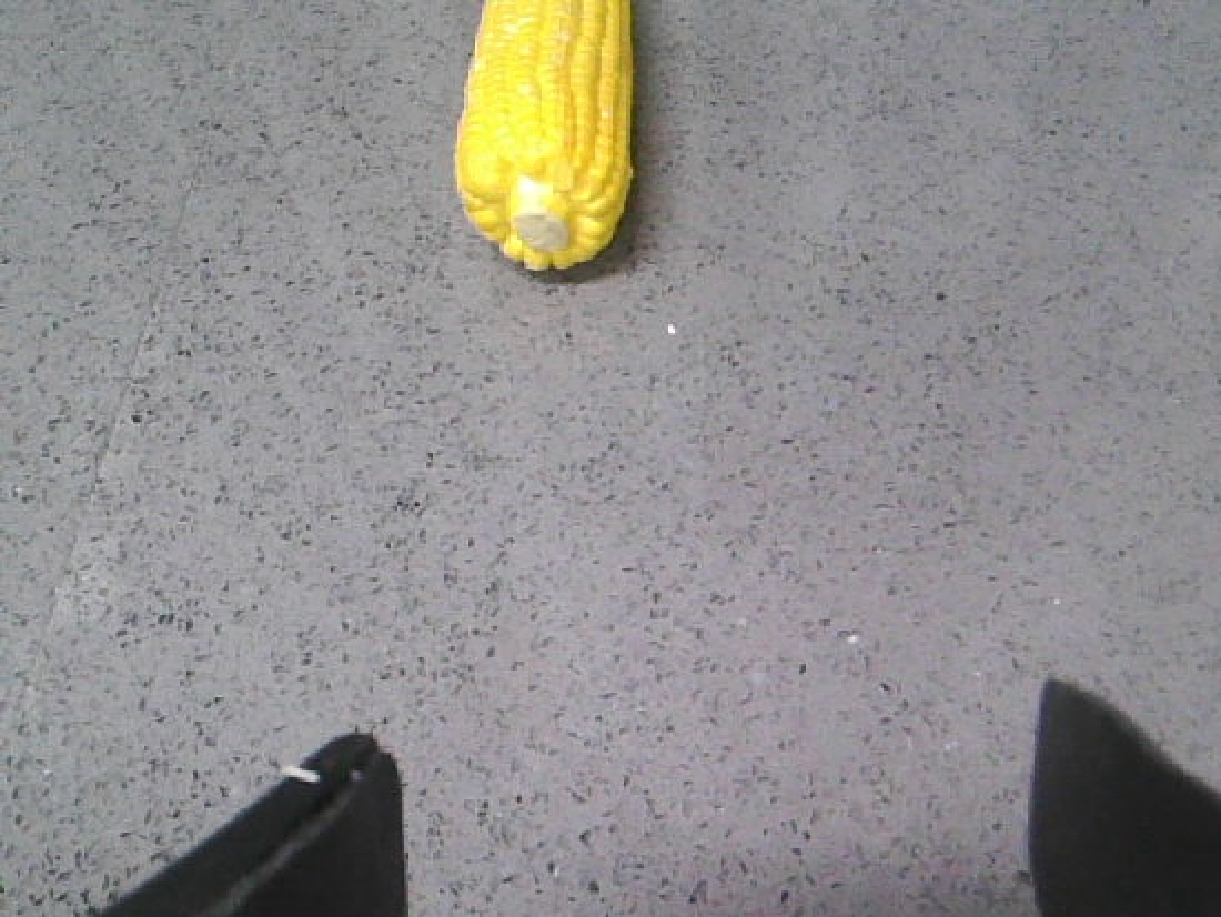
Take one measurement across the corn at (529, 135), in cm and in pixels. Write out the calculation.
True span ≈ 5.0 cm
Endpoints: (458, 135), (629, 135)
Span in pixels = 629 - 458 = 171 px
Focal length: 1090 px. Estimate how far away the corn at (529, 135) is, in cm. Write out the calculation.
Distance = focal length × true span / span in pixels = 1090 × 5.0 / 171 = 31.9 cm
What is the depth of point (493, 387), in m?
0.315
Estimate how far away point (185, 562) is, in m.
0.283
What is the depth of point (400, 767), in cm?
25.5
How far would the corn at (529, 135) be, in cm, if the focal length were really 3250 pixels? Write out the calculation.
Distance = focal length × true span / span in pixels = 3250 × 5.0 / 171 = 95.0 cm
